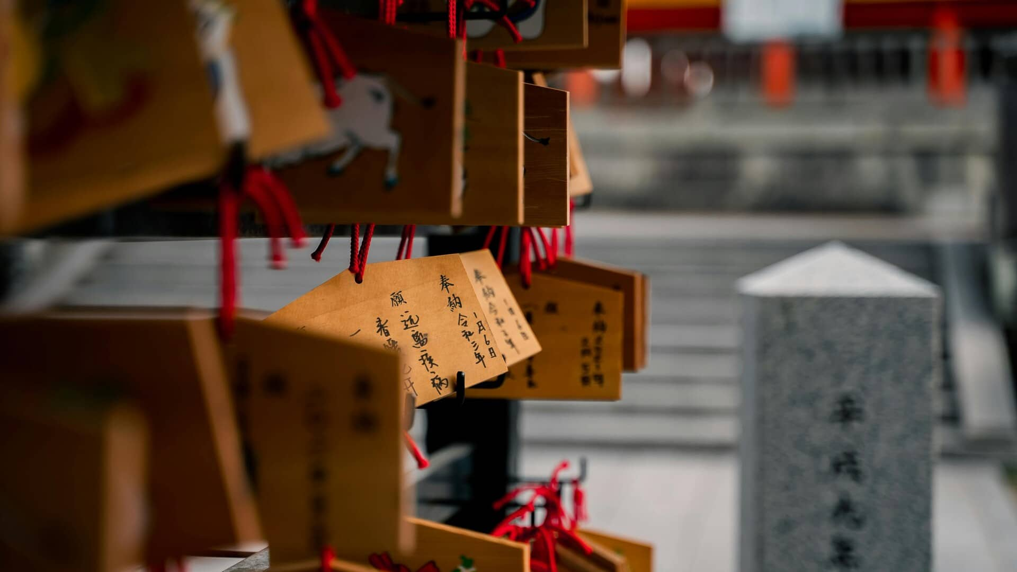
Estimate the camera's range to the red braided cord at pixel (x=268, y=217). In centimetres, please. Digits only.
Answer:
59.6
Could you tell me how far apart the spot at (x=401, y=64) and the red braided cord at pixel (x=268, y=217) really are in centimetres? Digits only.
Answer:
9.7
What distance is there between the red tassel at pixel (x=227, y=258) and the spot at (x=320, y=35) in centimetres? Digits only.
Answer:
11.6
